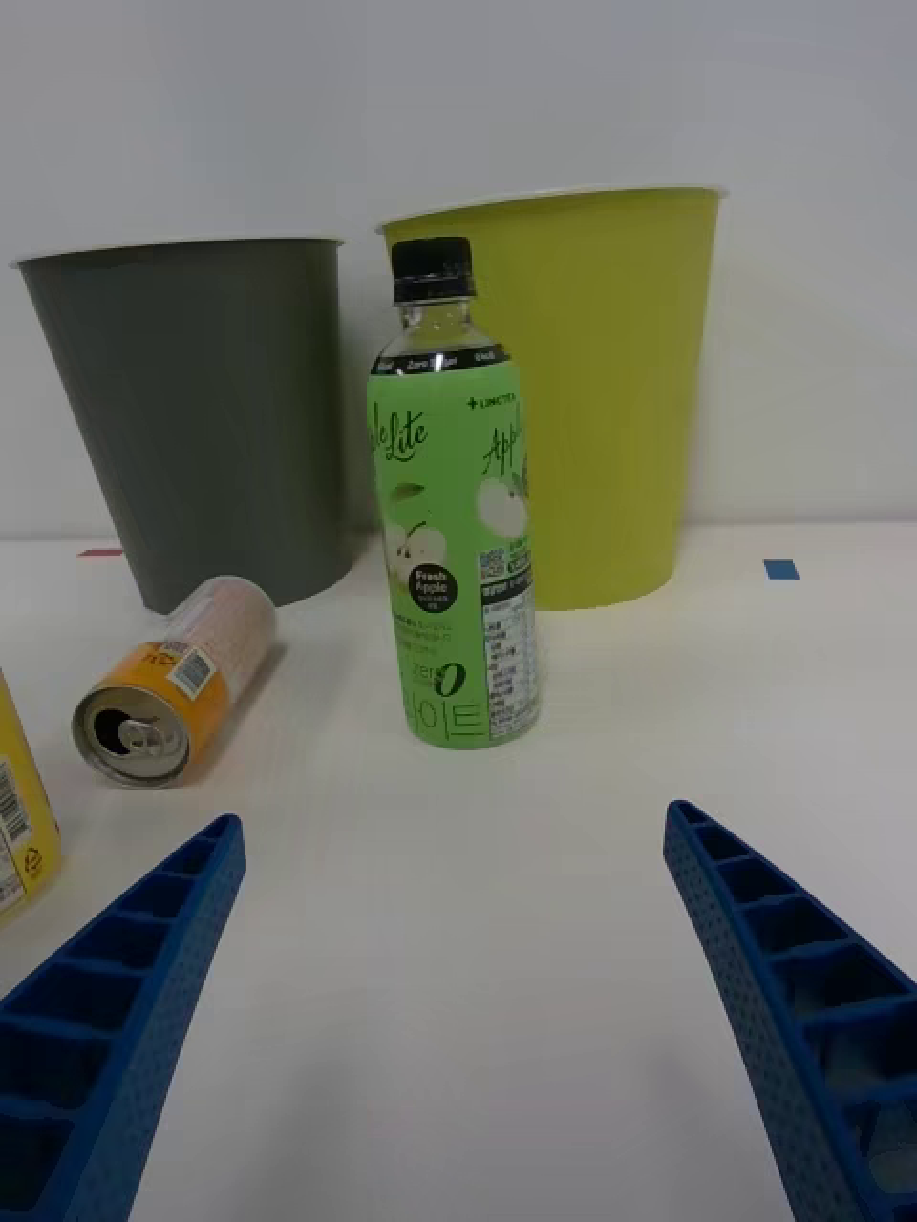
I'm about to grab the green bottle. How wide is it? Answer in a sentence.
The green bottle has a width of 0.059 m.

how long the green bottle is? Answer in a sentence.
Measured end to end, the green bottle is approximately 0.207 m.

